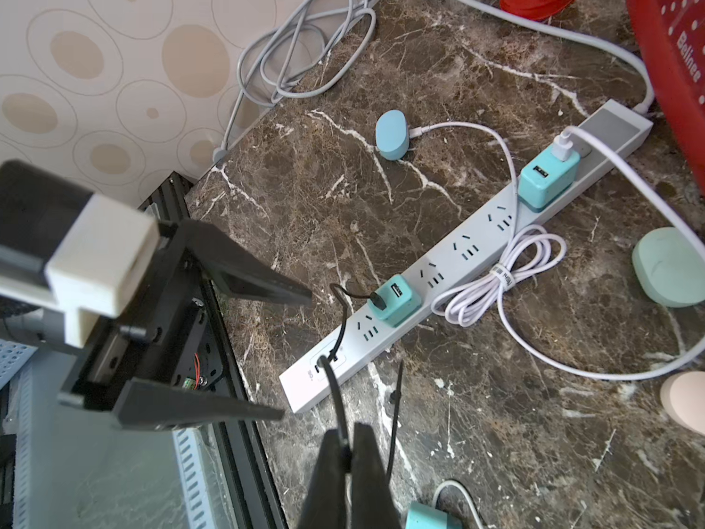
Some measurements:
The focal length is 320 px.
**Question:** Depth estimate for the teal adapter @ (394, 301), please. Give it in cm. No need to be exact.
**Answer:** 28 cm from the camera.

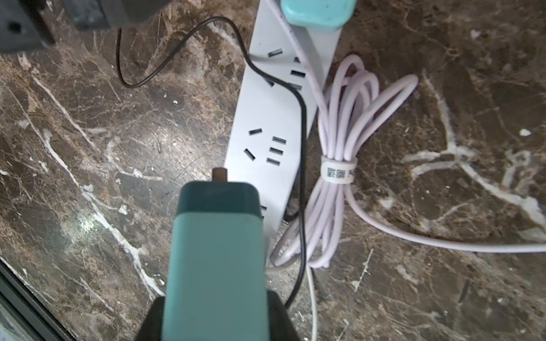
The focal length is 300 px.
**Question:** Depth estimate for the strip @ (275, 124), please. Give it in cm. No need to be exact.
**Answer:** 17 cm from the camera.

